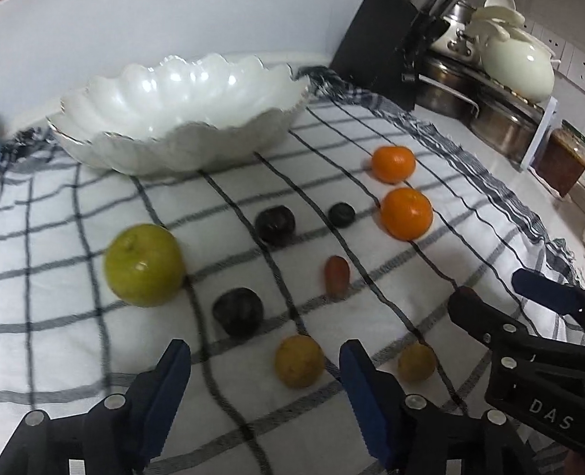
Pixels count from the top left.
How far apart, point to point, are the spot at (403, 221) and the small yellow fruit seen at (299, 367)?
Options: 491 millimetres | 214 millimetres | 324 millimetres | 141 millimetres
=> 141 millimetres
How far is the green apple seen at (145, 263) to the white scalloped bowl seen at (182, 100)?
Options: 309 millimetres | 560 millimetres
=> 309 millimetres
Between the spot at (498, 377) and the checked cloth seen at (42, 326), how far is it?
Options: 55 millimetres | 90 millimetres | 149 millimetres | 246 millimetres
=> 246 millimetres
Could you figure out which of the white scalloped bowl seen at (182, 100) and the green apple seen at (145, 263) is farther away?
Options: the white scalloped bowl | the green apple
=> the white scalloped bowl
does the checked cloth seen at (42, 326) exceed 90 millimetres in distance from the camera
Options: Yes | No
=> Yes
